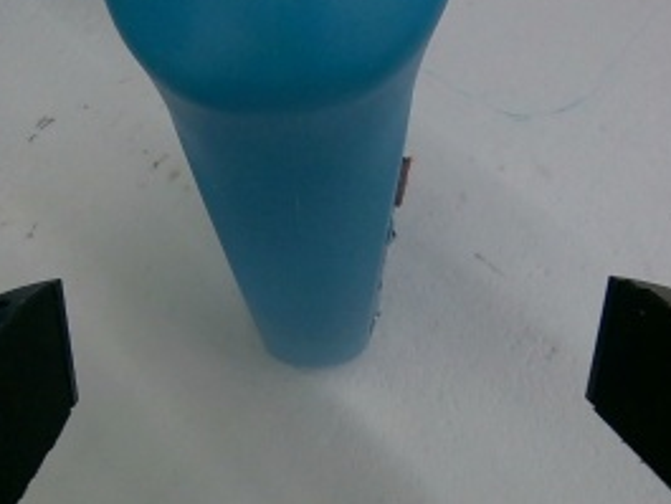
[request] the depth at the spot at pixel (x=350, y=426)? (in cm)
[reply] 19.6cm.
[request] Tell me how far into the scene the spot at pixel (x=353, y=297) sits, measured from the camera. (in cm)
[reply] It's about 14.3cm away.
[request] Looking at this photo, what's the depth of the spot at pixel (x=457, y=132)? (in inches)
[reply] The camera is 9.8in from the spot at pixel (x=457, y=132).
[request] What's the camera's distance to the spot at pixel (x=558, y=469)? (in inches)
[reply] 7.6in from the camera.
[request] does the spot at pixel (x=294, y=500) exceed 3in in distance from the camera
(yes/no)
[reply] Yes.
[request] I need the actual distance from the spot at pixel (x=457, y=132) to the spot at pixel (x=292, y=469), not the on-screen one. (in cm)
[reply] approx 15.6cm
